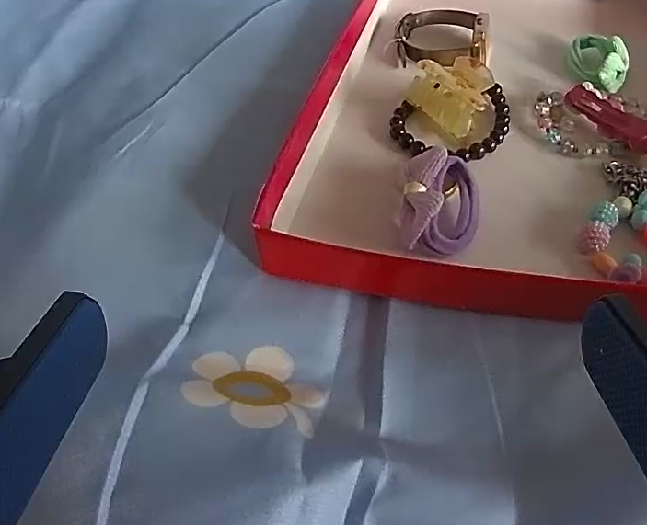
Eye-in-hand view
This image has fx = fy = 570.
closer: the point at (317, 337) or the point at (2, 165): The point at (317, 337)
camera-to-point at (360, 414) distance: 19 centimeters
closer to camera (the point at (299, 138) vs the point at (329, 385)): The point at (329, 385)
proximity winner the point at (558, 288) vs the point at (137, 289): The point at (558, 288)
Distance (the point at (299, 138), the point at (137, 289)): 9 centimeters
